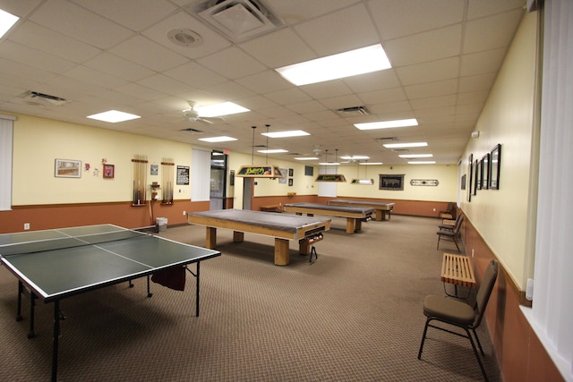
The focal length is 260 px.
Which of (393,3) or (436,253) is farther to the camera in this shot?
(436,253)

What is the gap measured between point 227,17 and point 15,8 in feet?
5.61

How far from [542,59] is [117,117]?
6735mm

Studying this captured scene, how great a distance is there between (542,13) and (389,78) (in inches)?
67.3

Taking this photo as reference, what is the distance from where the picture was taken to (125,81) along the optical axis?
11.8 ft

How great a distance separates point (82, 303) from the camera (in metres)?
3.29

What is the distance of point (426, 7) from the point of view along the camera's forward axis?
193cm

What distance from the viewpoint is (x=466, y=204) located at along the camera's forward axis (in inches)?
267

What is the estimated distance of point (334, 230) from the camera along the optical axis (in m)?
9.14

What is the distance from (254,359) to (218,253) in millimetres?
1164

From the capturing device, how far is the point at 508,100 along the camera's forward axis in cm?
242

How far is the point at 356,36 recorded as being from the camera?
234cm

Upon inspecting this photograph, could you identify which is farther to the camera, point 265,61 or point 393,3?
point 265,61

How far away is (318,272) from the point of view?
4.72 meters

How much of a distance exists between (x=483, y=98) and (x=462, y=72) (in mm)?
1176

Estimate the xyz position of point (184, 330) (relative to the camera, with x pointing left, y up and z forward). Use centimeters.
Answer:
(108, -149, 276)

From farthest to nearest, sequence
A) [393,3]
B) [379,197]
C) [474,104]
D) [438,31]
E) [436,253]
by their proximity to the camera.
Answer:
[379,197]
[436,253]
[474,104]
[438,31]
[393,3]

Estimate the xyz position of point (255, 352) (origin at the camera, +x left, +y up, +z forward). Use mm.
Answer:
(289, -1514, 2422)

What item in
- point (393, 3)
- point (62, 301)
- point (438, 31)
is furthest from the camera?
point (62, 301)

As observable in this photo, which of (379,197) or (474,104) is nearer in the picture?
(474,104)

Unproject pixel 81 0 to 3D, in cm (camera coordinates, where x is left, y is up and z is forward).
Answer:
(156, 145, 197)

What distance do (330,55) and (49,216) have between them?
7.06 meters

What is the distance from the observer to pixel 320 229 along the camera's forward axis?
5.60 metres
